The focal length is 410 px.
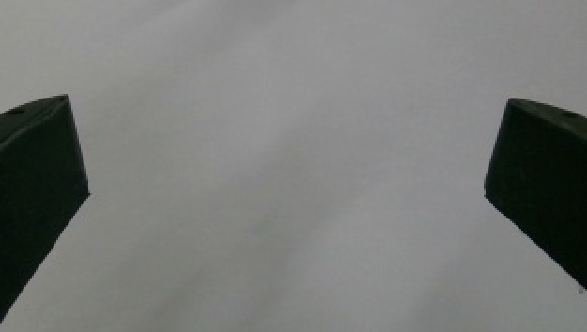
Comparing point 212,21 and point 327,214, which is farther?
point 212,21

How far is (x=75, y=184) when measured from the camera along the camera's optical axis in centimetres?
8.3

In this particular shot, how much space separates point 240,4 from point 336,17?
0.057 meters

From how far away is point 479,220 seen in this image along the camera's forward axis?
0.195m

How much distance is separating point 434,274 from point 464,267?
0.57 inches

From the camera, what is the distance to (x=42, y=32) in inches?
8.09

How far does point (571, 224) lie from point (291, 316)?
0.370ft

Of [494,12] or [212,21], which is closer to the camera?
[212,21]

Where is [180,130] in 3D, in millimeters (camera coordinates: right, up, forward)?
(-54, 17, 193)

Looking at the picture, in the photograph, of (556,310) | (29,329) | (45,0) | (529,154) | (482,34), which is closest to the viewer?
(529,154)

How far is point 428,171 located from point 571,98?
10.2 centimetres

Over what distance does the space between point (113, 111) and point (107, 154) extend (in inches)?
0.93

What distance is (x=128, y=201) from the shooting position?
17.4 cm

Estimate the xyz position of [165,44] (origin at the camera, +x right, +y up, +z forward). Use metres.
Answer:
(-0.069, 0.066, 0.213)

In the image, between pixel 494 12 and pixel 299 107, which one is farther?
pixel 494 12

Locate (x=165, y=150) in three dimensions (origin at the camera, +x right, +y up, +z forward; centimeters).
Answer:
(-6.0, 0.7, 18.7)

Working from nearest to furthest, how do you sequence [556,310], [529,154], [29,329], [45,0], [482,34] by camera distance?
[529,154], [29,329], [556,310], [45,0], [482,34]

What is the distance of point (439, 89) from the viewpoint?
225mm

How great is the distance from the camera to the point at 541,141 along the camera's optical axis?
8.1 centimetres

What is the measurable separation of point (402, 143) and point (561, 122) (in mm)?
129

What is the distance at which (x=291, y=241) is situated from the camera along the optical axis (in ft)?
0.583

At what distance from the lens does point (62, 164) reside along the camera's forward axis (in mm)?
78

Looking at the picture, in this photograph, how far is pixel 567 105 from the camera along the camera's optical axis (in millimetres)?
232
